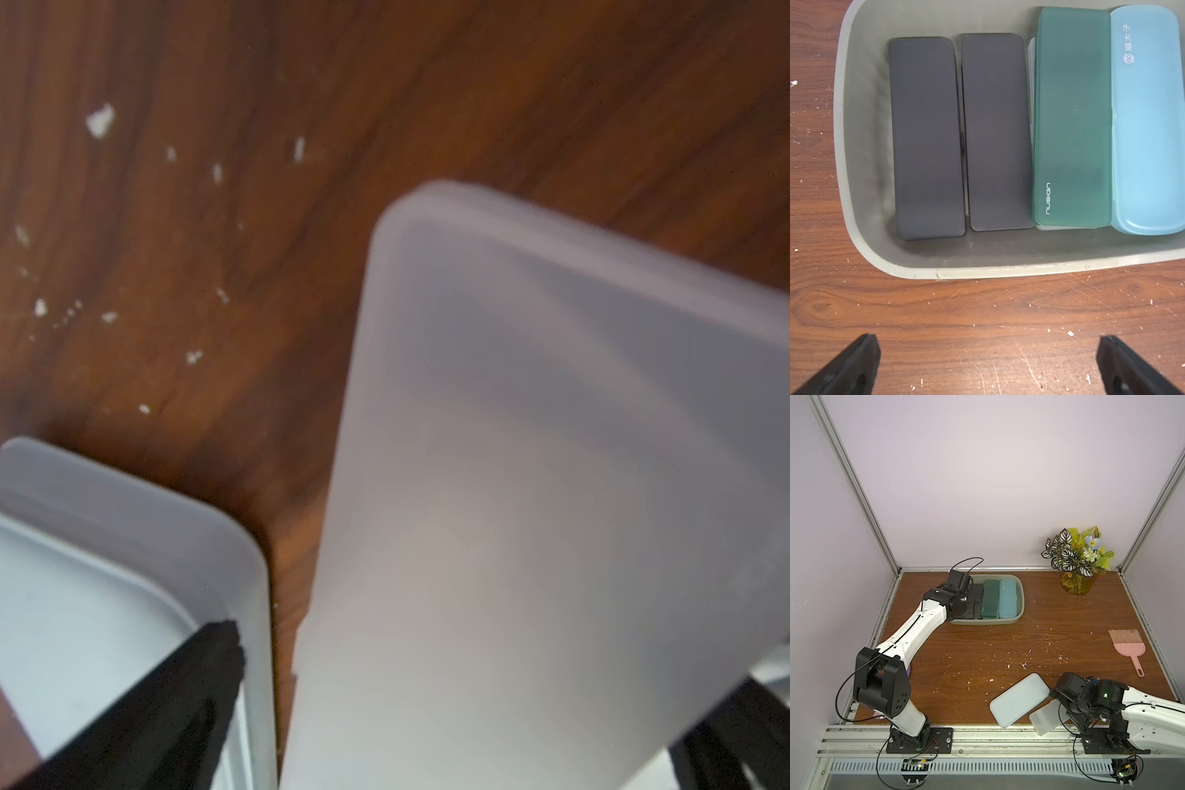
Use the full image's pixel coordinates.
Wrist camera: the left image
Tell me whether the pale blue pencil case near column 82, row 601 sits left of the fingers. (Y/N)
Y
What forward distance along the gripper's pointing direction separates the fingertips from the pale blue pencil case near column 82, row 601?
around 0.012 m
